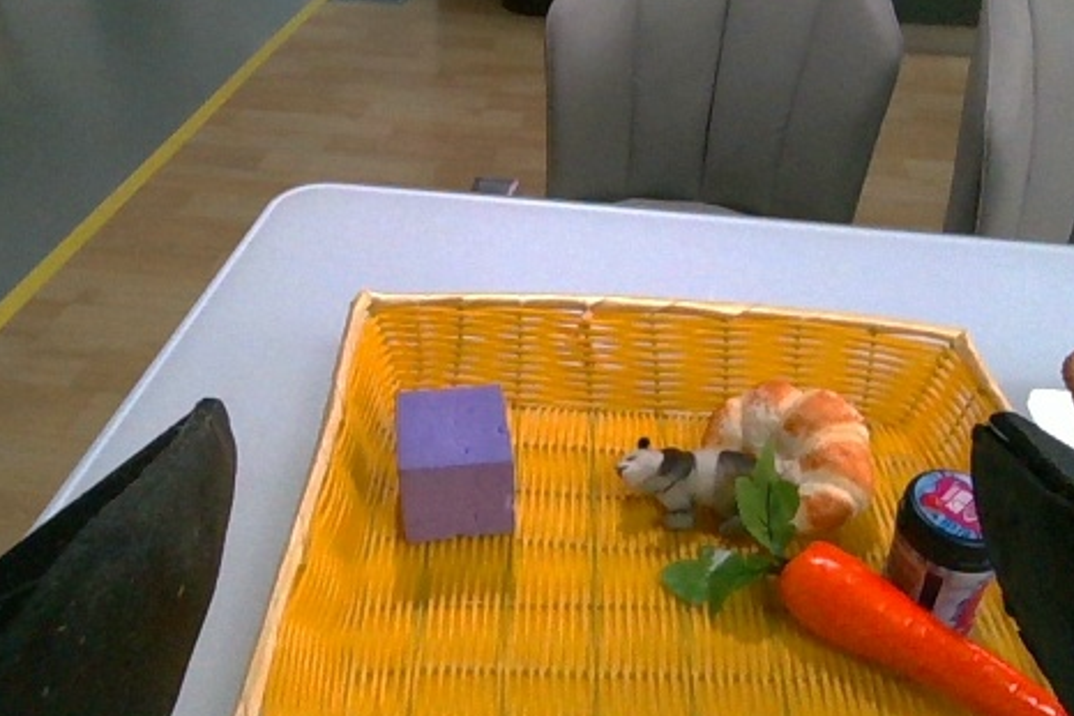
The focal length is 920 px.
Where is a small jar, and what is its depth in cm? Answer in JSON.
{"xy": [939, 565], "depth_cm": 41.2}
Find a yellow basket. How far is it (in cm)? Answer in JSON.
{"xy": [535, 657], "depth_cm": 43.6}
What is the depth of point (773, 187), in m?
1.15
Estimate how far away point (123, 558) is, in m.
0.08
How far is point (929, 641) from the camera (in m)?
0.41
